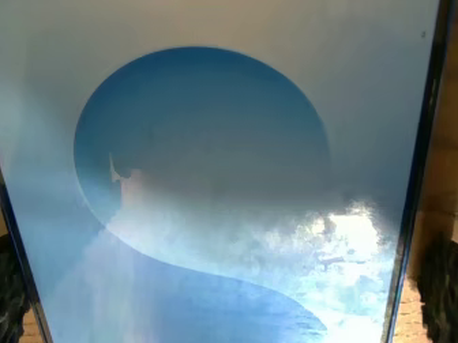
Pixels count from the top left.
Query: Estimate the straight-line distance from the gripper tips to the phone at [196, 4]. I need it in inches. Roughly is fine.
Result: 2 in
